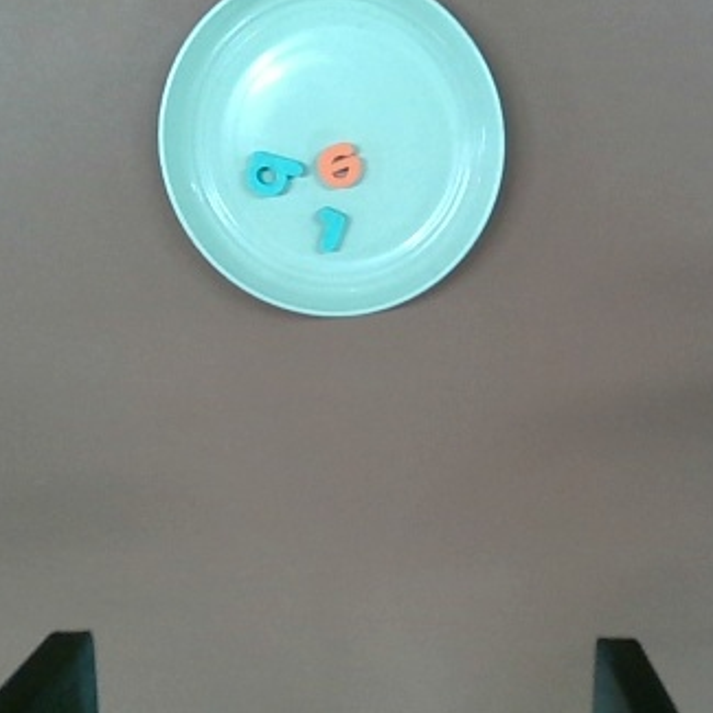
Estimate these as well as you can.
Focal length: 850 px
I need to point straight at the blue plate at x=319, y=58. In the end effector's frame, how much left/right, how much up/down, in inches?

Left 1.5 inches and up 7.4 inches

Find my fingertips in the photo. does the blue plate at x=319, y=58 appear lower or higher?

Higher

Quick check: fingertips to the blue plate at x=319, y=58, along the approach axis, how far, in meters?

Around 0.354 meters

